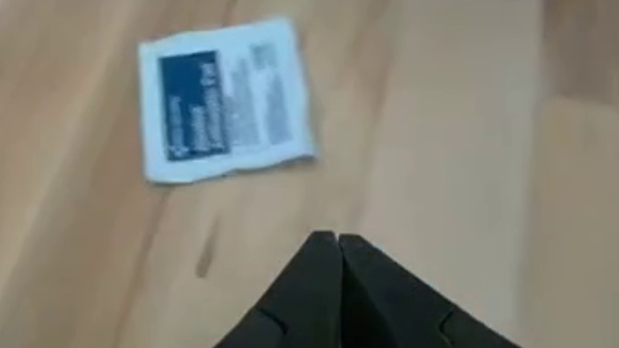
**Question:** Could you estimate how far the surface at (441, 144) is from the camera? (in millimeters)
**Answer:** About 173 mm.

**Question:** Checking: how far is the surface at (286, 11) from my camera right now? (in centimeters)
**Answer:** About 19.2 cm.

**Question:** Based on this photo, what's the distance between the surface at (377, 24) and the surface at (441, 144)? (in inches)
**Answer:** About 1.8 in.

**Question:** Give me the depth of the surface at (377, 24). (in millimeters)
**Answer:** About 191 mm.

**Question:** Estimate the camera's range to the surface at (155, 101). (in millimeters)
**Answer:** About 177 mm.

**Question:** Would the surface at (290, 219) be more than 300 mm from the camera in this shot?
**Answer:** No.

